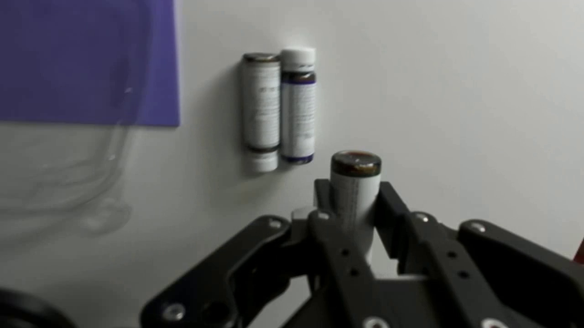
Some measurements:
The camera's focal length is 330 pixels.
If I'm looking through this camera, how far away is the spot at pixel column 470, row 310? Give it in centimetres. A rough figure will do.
I'd estimate 7 cm.
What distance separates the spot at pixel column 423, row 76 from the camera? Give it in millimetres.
About 251 mm.
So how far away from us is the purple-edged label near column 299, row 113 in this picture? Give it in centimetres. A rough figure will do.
Roughly 22 cm from the viewpoint.
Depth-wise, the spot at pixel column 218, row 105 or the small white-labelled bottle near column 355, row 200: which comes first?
Looks like the small white-labelled bottle near column 355, row 200.
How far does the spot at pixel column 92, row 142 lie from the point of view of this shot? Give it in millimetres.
223 mm.
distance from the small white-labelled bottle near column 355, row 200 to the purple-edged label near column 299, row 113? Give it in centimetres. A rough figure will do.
The distance is about 9 cm.
